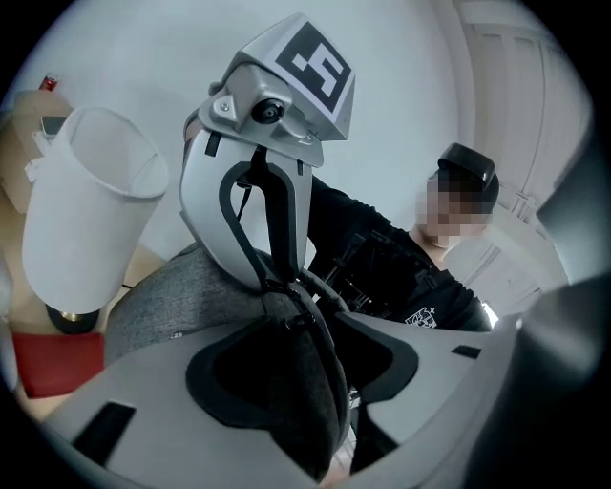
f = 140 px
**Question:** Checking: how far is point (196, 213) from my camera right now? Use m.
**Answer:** It's 0.074 m away.

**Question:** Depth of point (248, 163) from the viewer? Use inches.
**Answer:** Somewhere near 3.7 in.

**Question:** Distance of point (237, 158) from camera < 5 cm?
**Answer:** no

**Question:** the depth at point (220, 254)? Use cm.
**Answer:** The camera is 8.9 cm from point (220, 254).

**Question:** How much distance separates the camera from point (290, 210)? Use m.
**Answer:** Close to 0.118 m.

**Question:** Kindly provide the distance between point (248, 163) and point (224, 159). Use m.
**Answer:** About 0.018 m apart.

